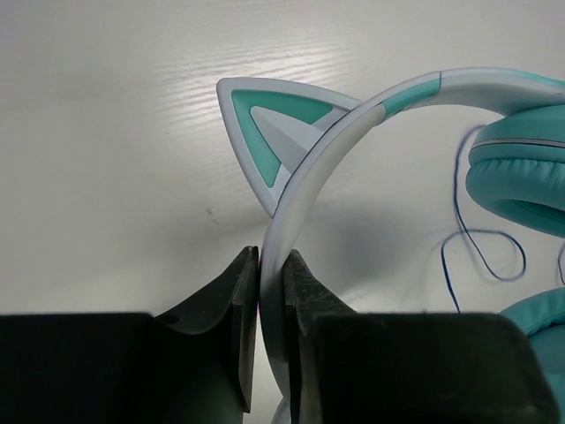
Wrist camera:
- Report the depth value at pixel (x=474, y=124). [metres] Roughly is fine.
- 0.30 metres.
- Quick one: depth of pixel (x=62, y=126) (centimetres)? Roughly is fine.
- 21 centimetres.
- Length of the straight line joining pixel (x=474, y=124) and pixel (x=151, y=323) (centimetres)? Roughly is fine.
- 33 centimetres.
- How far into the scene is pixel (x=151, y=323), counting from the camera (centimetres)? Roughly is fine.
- 4 centimetres.
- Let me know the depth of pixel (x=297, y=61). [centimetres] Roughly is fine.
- 26 centimetres.
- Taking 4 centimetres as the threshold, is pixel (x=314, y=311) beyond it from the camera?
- Yes.
